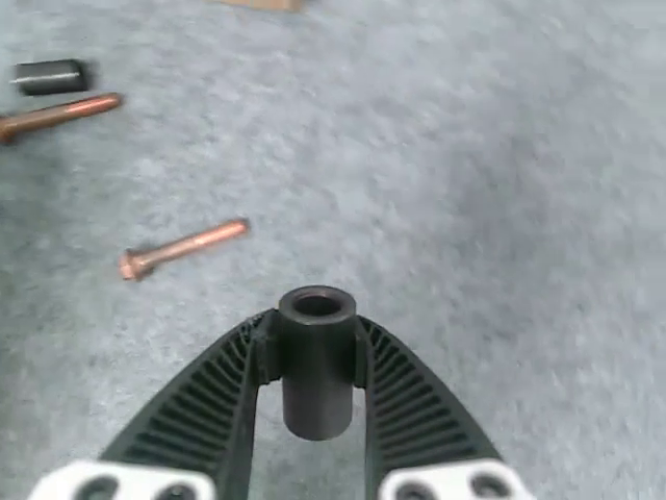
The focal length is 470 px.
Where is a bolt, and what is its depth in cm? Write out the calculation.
Pixel: (137, 265)
Edges: (120, 268), (243, 234)
Span in the image = sqrt((243 - 120)^2 + (268 - 234)^2) = 128 px
True span: about 7.1 cm
Depth = focal length * true span / span in the image = 470 * 7.1 / 128 = 26.1 cm
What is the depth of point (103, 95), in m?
0.280
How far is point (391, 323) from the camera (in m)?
0.291
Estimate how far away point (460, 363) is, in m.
0.293
